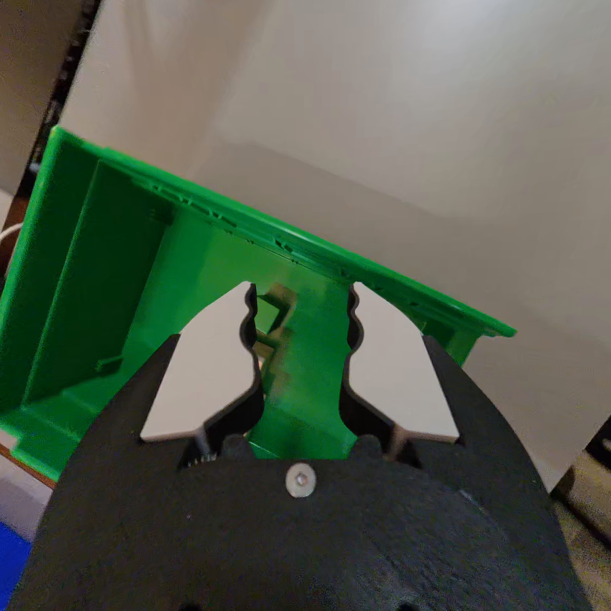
- Tell me: the surface at (461,149) or the surface at (201,568), which is nearer the camera? Tell me briefly.
- The surface at (201,568), I think.
- Estimate the distance between the camera and the surface at (569,428). Answer in a sentence.
- It's about 9 inches away.
- what depth is the surface at (410,268) at
Tell me briefly.
- Roughly 9 inches.
- Depth estimate for the surface at (226,160), please. Answer in a sentence.
- I'd say 10 inches.
